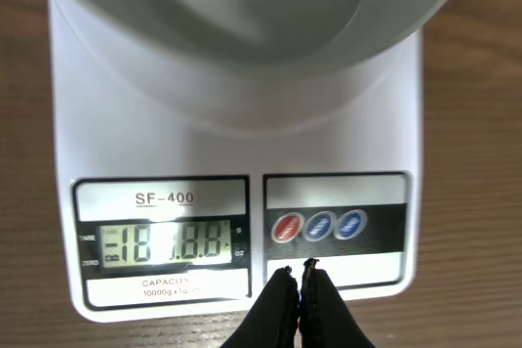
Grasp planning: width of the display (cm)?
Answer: 1.7
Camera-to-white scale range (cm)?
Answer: 13.3
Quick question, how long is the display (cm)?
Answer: 5.1
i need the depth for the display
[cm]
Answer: 12.9
